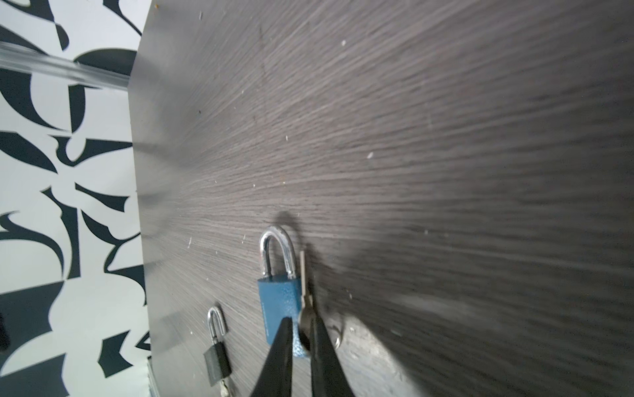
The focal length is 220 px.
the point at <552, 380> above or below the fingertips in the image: Below
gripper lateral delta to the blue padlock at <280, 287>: Left 1.0 cm
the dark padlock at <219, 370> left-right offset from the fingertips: Left 7.3 cm
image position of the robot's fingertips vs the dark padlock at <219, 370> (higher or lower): Higher
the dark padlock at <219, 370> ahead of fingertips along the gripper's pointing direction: 5.3 cm
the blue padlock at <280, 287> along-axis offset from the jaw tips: 2.2 cm
